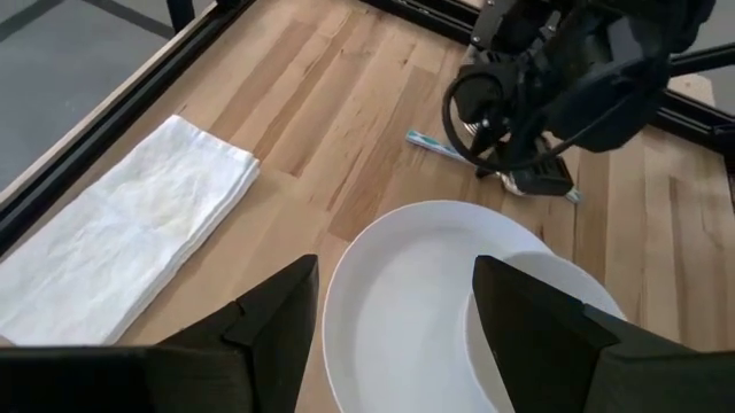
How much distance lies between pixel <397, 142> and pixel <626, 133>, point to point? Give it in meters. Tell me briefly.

A straight line from pixel <397, 142> to pixel <626, 133> would be 0.245 m long.

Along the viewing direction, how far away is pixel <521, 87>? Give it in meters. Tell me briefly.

Pixel <521, 87> has a depth from the camera of 0.335 m.

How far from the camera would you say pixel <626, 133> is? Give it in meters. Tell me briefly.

The z-distance from the camera to pixel <626, 133> is 0.265 m.

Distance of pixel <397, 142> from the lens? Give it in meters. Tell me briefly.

Relative to the camera, pixel <397, 142> sits at a depth of 0.456 m.

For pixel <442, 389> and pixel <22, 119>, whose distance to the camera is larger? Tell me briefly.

Of the two, pixel <442, 389> and pixel <22, 119>, the farther is pixel <22, 119>.

